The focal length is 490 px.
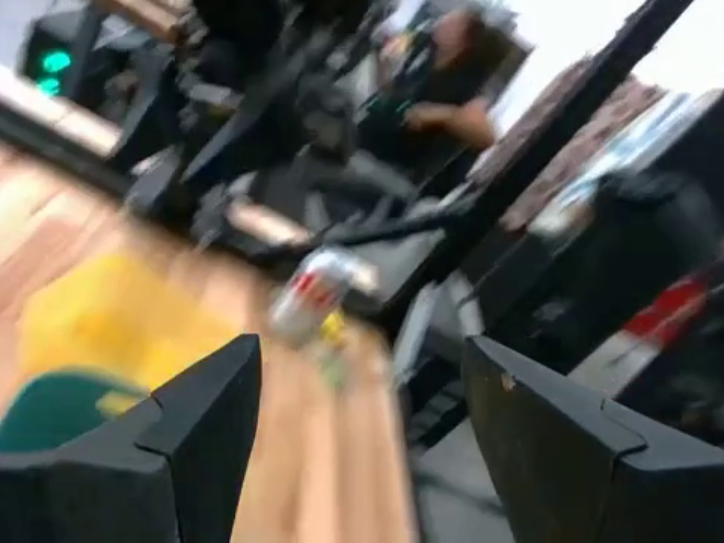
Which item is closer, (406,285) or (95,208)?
(95,208)

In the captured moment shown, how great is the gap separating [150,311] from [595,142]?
10.226 feet

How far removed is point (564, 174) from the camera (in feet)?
10.23

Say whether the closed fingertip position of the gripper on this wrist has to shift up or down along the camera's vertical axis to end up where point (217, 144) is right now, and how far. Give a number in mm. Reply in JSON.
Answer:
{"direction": "up", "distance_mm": 93}

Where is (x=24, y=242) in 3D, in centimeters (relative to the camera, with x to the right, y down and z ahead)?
(-35.5, -3.1, 48.4)

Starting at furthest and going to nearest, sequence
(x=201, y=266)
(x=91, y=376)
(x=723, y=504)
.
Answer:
(x=201, y=266), (x=91, y=376), (x=723, y=504)

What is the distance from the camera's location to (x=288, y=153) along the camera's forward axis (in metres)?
0.31

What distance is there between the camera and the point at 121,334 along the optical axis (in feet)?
1.55

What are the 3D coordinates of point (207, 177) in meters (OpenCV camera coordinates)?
(-0.090, -0.054, 0.276)

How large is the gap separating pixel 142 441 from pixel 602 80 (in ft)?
2.13

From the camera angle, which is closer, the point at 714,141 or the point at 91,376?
the point at 91,376

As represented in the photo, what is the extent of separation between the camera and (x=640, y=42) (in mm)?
558

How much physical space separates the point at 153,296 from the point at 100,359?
76mm

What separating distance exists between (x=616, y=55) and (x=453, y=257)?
306 millimetres

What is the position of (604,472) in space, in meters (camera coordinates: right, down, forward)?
(0.031, 0.026, 0.064)

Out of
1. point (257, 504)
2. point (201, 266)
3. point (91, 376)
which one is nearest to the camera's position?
point (91, 376)

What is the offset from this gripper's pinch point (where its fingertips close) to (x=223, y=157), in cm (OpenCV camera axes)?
(-8.1, -8.6, 16.8)

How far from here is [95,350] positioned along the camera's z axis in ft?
1.45

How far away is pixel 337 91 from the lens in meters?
0.29

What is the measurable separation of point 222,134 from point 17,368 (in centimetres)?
28.1

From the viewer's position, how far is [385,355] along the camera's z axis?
745 mm

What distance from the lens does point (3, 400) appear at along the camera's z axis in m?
0.36

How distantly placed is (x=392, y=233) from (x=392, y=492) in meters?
0.33

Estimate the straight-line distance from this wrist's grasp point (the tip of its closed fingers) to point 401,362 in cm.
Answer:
61.8

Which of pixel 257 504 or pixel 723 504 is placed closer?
pixel 723 504

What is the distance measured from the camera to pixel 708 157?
1812 millimetres

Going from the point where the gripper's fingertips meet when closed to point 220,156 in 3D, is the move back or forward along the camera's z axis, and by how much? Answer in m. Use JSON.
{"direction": "forward", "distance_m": 0.165}
